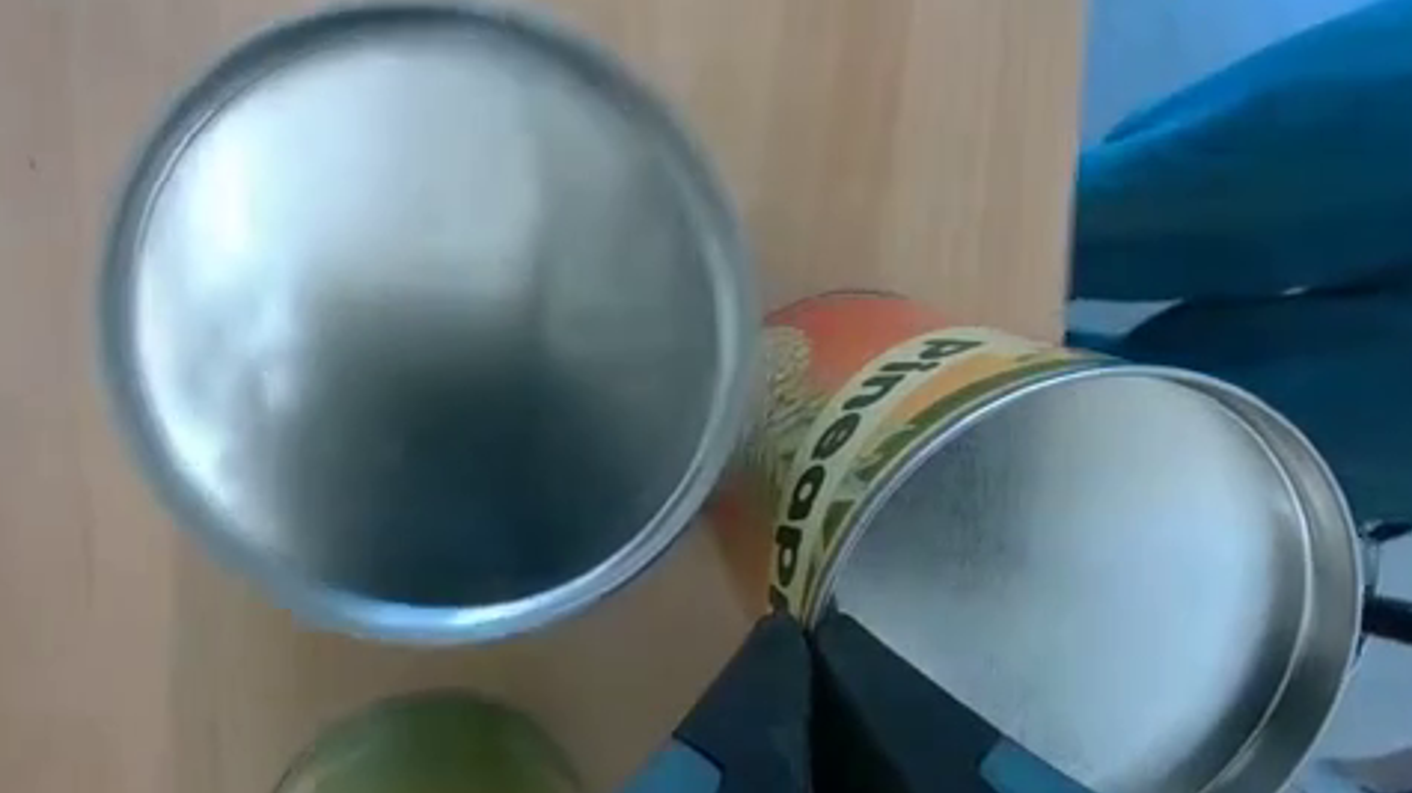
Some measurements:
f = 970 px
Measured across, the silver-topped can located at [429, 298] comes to 6.8cm.
